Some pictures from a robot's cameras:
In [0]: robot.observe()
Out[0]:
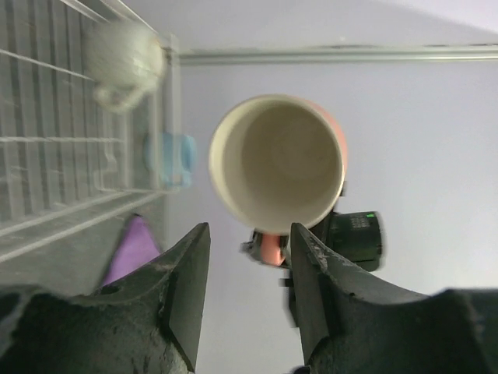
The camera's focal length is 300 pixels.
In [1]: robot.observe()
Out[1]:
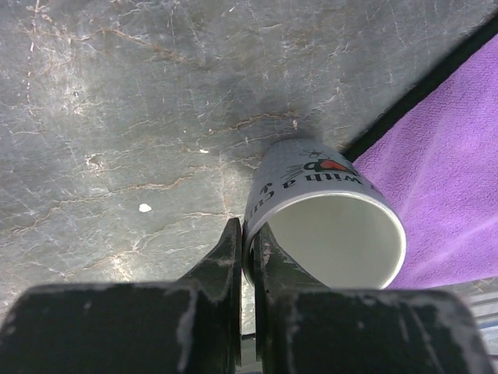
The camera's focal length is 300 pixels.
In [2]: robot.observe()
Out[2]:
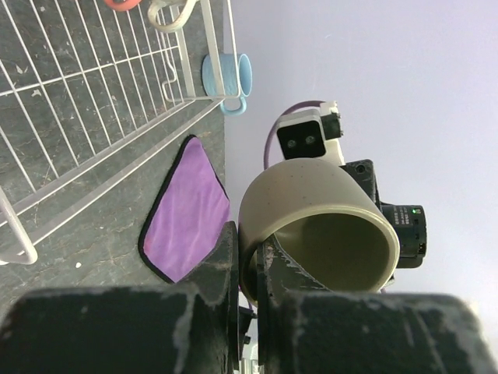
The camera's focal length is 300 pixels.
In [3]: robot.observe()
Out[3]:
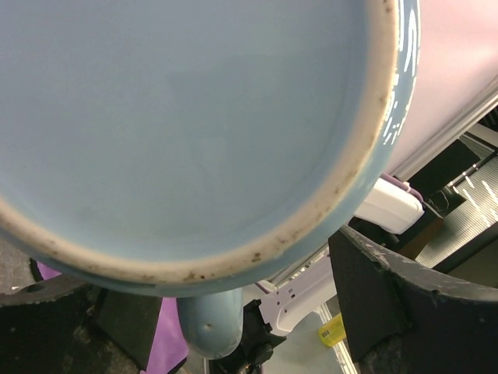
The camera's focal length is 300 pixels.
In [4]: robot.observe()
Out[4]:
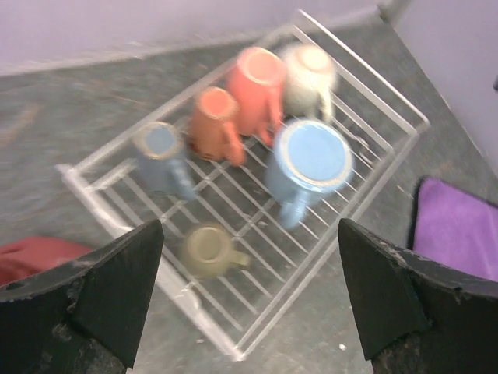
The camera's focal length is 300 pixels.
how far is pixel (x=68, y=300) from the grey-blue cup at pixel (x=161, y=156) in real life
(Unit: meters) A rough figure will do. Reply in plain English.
The distance separating the grey-blue cup at pixel (x=161, y=156) and pixel (x=68, y=300) is roughly 0.26m.
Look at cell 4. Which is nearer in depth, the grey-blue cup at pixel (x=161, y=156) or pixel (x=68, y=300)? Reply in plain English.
Looking at the grey-blue cup at pixel (x=161, y=156) and pixel (x=68, y=300), the camera sits closer to pixel (x=68, y=300).
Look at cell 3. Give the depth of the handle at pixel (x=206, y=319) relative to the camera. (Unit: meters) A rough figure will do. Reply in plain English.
The handle at pixel (x=206, y=319) has a depth from the camera of 0.09m.
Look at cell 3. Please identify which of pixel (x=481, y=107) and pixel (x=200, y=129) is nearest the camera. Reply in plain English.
Comparing pixel (x=481, y=107) with pixel (x=200, y=129), the nearer to the camera is pixel (x=200, y=129).
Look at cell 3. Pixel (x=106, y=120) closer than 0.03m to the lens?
no
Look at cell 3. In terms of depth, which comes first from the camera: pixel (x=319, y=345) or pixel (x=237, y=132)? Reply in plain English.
From the camera's viewpoint, the closer of pixel (x=319, y=345) and pixel (x=237, y=132) is pixel (x=237, y=132).
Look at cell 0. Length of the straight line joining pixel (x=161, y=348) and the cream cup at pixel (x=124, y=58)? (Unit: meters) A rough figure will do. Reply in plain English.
The distance of pixel (x=161, y=348) from the cream cup at pixel (x=124, y=58) is about 0.41m.
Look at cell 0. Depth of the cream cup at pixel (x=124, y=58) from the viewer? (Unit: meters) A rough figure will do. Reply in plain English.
The cream cup at pixel (x=124, y=58) appears at a camera distance of 0.39m.
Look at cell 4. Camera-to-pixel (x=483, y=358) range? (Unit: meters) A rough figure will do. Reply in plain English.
The camera sees pixel (x=483, y=358) at a depth of 0.06m.
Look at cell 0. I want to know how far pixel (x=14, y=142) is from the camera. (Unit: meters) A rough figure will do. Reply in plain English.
Pixel (x=14, y=142) is at a depth of 0.35m.
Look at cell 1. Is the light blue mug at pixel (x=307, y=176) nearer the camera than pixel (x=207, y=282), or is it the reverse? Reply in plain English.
In the depth comparison of the light blue mug at pixel (x=307, y=176) and pixel (x=207, y=282), the closer one is pixel (x=207, y=282).
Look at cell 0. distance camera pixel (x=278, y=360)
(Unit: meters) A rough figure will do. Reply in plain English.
Pixel (x=278, y=360) has a depth from the camera of 0.88m.
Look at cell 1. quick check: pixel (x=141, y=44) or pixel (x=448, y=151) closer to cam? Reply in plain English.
Between pixel (x=141, y=44) and pixel (x=448, y=151), the one that comes first in depth is pixel (x=141, y=44).
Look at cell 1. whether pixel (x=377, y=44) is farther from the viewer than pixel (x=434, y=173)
no
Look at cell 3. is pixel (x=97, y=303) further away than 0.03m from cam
yes
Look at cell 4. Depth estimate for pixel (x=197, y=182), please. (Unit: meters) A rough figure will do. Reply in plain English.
The image puts pixel (x=197, y=182) at a depth of 0.46m.
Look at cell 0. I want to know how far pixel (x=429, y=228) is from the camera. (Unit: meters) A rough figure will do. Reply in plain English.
The depth of pixel (x=429, y=228) is 0.80m.
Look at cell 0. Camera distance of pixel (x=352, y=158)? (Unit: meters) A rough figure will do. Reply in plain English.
Along the camera's viewing axis, pixel (x=352, y=158) is 0.81m out.
